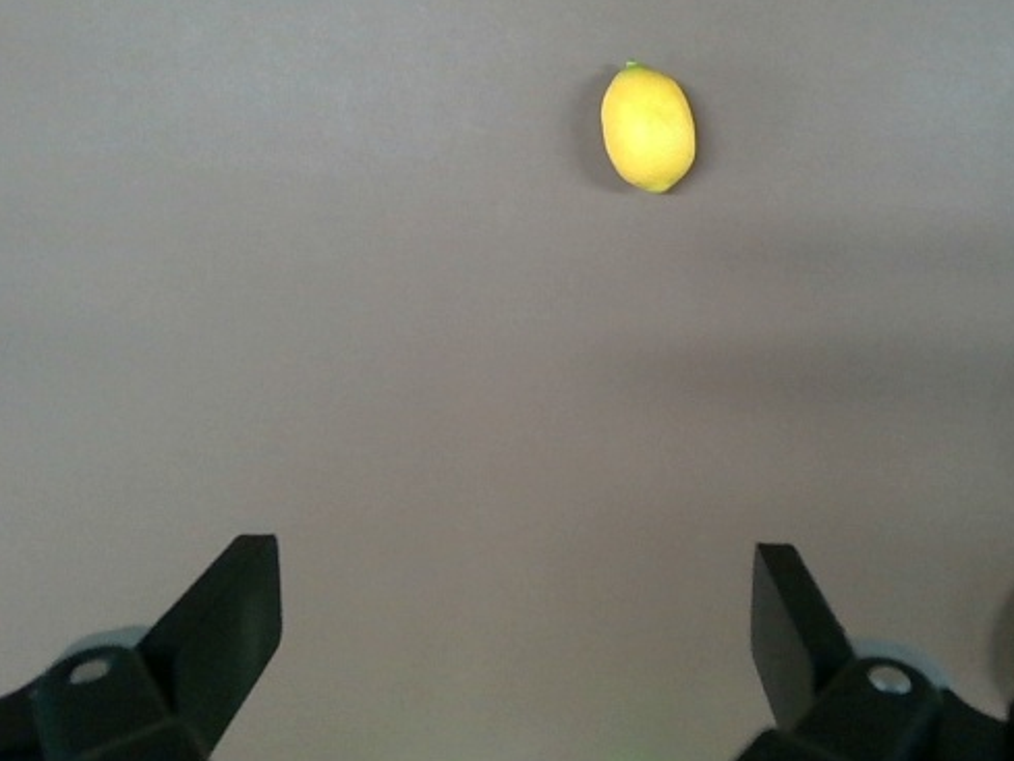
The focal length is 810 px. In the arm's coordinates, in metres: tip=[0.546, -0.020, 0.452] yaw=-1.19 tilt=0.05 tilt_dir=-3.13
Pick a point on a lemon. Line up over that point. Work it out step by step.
Lemon: pixel (648, 113)
Where the gripper would land: (566, 279)
Gap right in the picture ~ 0.059 m
Gap up in the picture ~ 0.120 m
Picture right, in the arm's axes = (cos(yaw), sin(yaw)) = (cos(-1.19), sin(-1.19)) = (0.372, -0.928)
Picture up, in the arm's axes = (-sin(yaw), cos(yaw)) = (0.928, 0.372)
Move = gap right * picture right + gap up * picture up = 0.059 * (0.372, -0.928) + 0.120 * (0.928, 0.372) = (0.133, -0.010) m
New position = tip + move = (0.546, -0.020) + (0.133, -0.010) = (0.679, -0.030) m
Length of the move = sqrt(0.133**2 + (-0.010)**2) = 0.133 m
Lined up before moving (within 0.02 m)? 0.133 >= 0.02, so no
